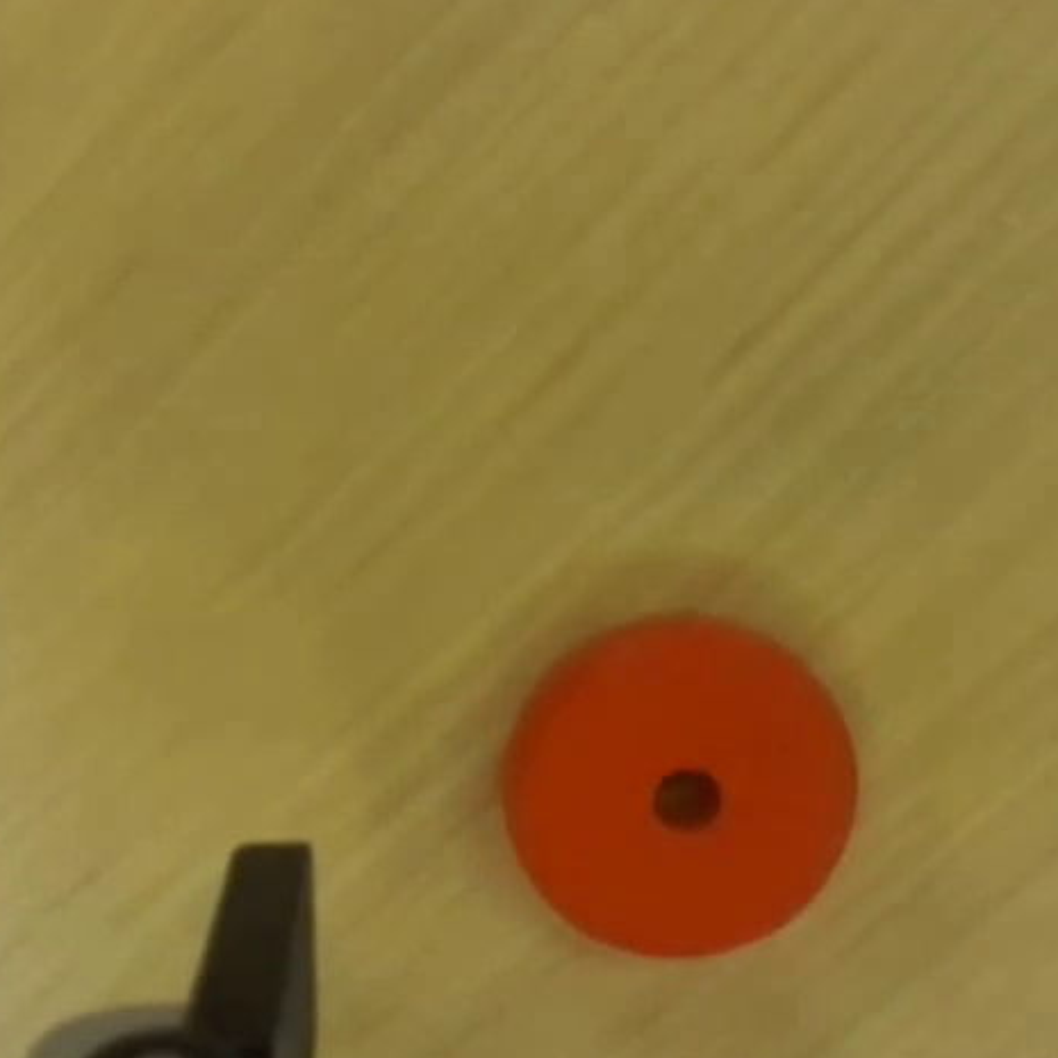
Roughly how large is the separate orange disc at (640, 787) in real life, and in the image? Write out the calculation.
True size ≈ 3.7 cm
Endpoints: (503, 787), (856, 787)
Size in the image = 856 - 503 = 353 px
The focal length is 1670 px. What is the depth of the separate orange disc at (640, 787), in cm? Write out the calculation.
Depth = focal length × true size / size in the image = 1670 × 3.7 / 353 = 17.5 cm
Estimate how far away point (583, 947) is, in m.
0.19
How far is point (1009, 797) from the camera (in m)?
0.18
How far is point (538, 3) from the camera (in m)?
0.16
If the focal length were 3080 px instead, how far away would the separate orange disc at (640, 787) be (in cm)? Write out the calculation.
Depth = focal length × true size / size in the image = 3080 × 3.7 / 353 = 32.3 cm
